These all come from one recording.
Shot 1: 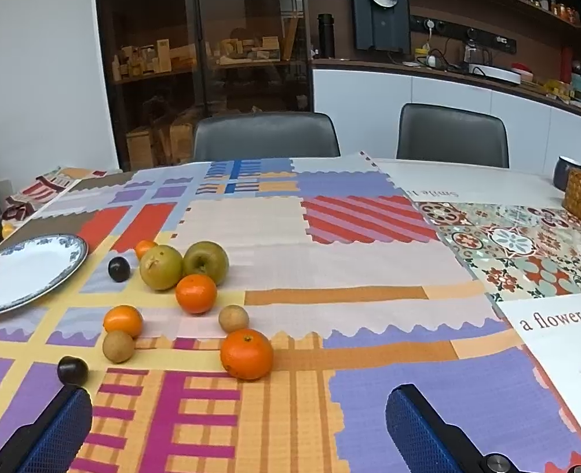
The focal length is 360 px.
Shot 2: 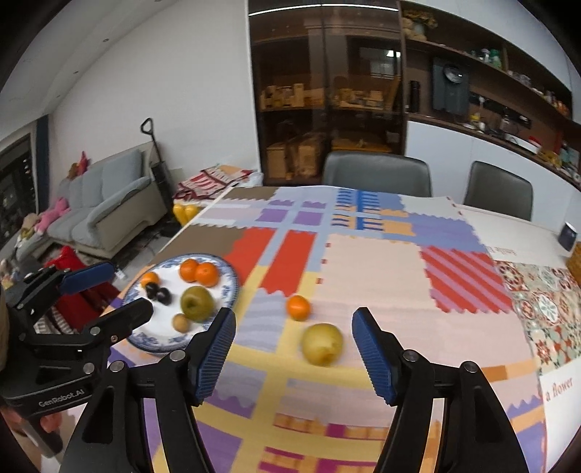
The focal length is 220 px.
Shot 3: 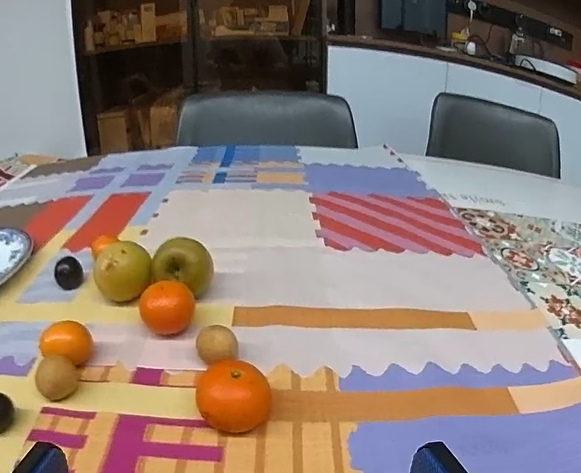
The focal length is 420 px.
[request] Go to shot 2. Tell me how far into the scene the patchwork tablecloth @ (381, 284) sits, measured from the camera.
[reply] Approximately 0.338 metres.
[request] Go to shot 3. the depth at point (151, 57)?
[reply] Maybe 1.393 metres.
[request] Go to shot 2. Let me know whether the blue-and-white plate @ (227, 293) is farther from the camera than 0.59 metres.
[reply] no
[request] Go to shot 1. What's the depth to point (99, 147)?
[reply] Roughly 1.679 metres.
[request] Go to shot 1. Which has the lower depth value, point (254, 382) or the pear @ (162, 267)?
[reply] Point (254, 382) is closer to the camera.
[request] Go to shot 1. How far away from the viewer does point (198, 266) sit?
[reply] Point (198, 266) sits about 0.359 metres away.
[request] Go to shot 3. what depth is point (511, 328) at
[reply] 0.311 metres from the camera.
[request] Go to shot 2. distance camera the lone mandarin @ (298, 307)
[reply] Close to 0.283 metres.
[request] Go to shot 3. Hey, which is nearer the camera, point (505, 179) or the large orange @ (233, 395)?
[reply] Going with the large orange @ (233, 395).
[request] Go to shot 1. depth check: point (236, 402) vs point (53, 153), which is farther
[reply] Point (53, 153) is further.
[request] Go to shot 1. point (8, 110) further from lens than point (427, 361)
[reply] yes
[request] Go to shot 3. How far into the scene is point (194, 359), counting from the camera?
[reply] It's about 0.262 metres away.
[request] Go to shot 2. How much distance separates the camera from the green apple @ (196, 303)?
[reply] 0.271 metres from the camera.
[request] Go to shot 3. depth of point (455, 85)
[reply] 1.251 metres or so.
